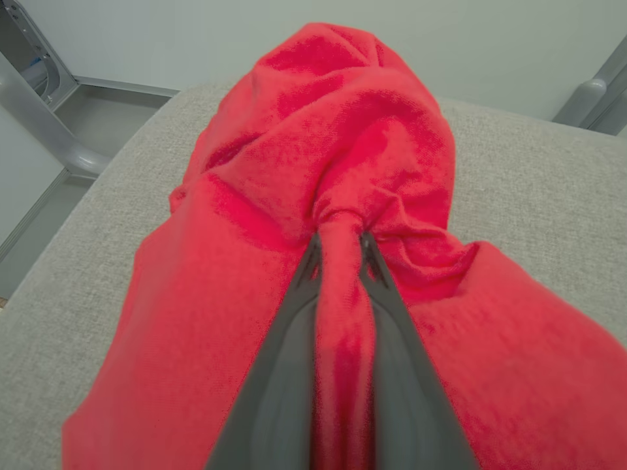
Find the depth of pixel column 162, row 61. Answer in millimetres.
~586 millimetres
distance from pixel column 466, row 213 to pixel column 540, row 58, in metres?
~0.420 metres
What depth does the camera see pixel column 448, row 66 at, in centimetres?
~46.5 centimetres
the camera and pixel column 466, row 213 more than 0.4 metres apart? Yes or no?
no
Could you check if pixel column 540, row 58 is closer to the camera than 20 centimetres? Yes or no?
no
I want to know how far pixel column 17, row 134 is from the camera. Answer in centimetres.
~46.9 centimetres
